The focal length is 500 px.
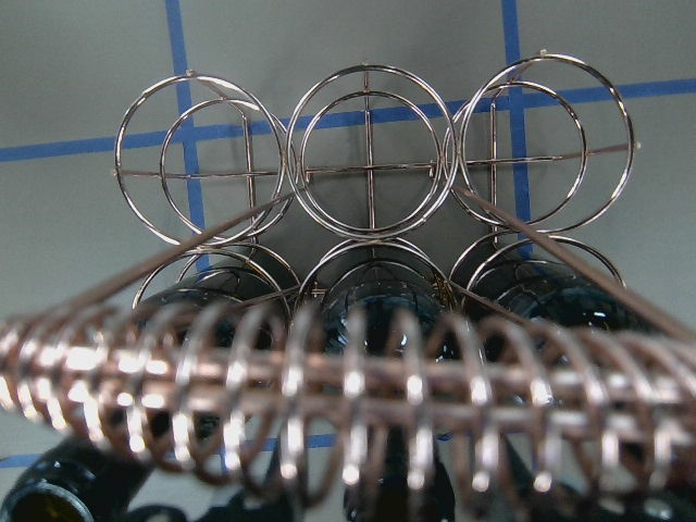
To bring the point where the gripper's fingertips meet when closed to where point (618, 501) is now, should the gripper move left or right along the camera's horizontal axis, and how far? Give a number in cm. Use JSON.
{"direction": "right", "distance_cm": 4.3}

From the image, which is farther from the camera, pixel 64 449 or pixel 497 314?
pixel 497 314

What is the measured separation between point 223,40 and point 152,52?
5.2 centimetres

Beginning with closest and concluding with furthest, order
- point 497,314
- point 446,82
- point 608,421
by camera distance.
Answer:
point 608,421 < point 497,314 < point 446,82

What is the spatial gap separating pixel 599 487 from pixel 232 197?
0.317 meters

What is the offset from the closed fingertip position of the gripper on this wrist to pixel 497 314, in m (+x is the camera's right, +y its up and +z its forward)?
(0.065, 0.030, 0.107)

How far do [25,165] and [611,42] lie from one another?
43.2cm

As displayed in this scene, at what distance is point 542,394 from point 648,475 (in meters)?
0.025

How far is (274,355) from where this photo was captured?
102 mm

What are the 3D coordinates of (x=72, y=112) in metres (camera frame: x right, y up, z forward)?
(-0.207, 0.106, 0.367)

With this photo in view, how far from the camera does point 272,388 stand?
9.8 centimetres

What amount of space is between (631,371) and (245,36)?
13.41 inches

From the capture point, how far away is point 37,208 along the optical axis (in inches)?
14.78

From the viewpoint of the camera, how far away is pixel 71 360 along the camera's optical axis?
9.8 cm

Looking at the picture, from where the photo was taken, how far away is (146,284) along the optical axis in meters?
0.360

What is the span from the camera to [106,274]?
1.246ft

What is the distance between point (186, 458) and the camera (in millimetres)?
103

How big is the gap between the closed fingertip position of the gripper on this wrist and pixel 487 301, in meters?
0.130

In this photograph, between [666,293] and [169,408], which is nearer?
[169,408]

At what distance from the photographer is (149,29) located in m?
0.359

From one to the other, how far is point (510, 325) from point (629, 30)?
0.331 m

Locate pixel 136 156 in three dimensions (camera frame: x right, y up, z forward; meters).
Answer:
(-0.160, 0.075, 0.368)

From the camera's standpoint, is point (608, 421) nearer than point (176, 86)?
Yes

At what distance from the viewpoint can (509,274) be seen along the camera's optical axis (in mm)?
286

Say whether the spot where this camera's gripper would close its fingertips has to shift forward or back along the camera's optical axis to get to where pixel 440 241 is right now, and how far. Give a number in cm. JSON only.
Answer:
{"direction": "forward", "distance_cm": 20.5}

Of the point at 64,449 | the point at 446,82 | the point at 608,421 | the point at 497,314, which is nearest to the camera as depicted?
the point at 608,421

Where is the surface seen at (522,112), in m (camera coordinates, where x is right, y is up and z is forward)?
(0.119, 0.103, 0.355)
